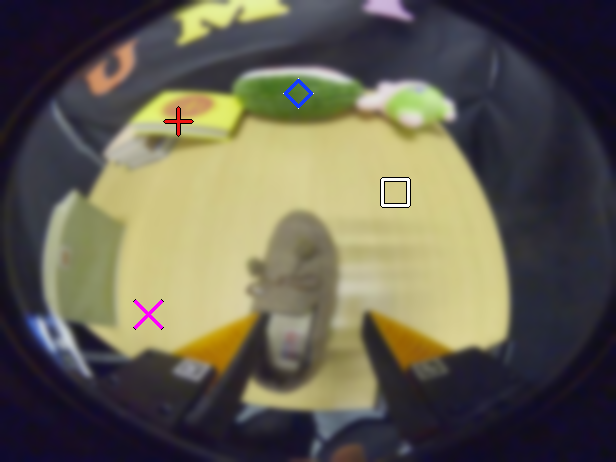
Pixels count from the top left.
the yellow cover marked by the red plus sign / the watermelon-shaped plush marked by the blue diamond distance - 27.7 cm
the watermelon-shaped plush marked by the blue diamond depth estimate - 32.2 cm
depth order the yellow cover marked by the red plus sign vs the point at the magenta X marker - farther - the yellow cover marked by the red plus sign
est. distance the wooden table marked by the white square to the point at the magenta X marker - 48.6 cm
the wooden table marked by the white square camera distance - 31.0 cm
